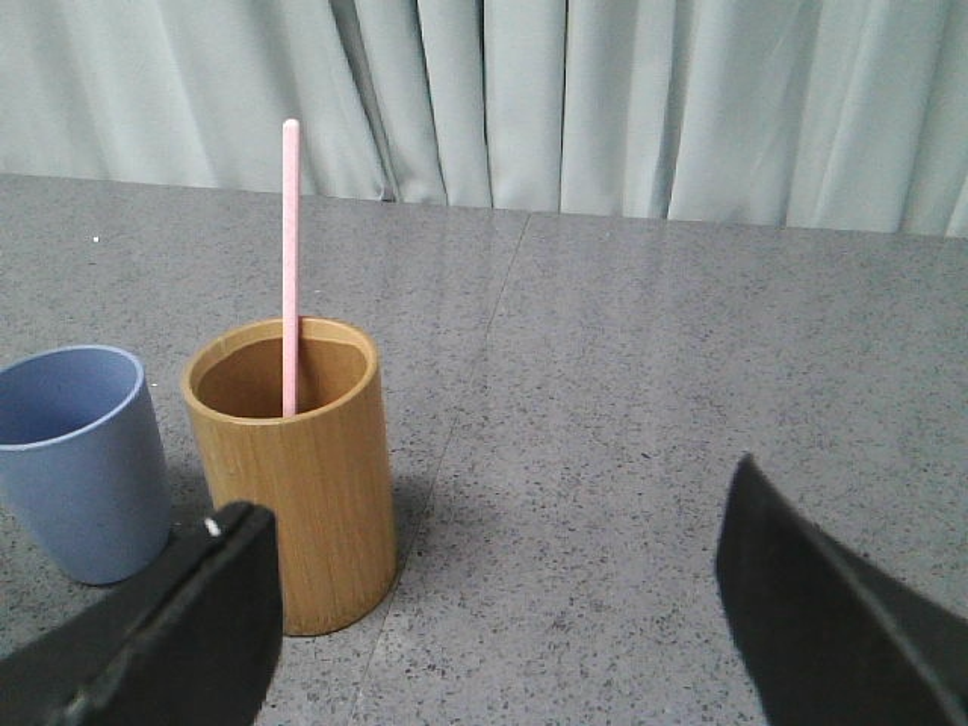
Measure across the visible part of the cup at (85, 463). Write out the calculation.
Actual size ≈ 12.1 cm
Edges: (85, 345), (85, 584)
Size in the image = 584 − 345 = 239 px
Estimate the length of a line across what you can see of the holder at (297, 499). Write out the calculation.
Actual size ≈ 14.9 cm
Edges: (274, 320), (309, 633)
Size in the image = √((309 − 274)² + (633 − 320)²) = 315 px
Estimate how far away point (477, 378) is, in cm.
53.1
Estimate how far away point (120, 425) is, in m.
0.339
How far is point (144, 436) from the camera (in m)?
0.358
